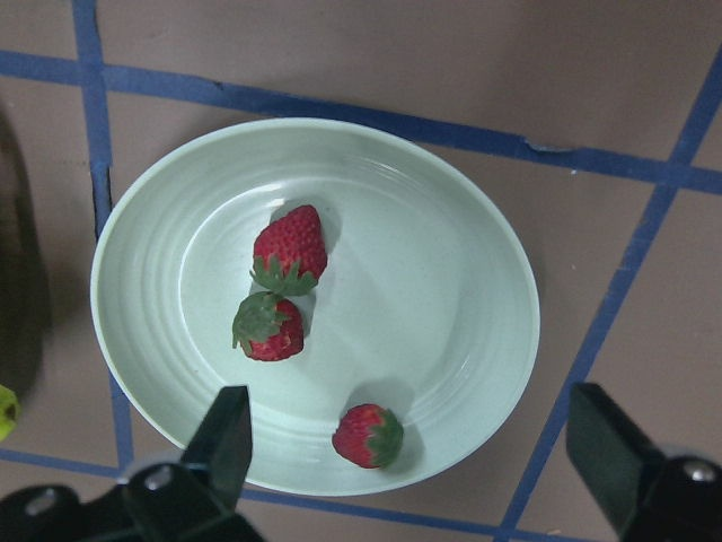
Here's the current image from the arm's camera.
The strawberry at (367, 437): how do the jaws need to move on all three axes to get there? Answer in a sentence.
Your fingertips get to the strawberry at (367, 437) if you move the hand 15 mm left, 63 mm down and 87 mm forward.
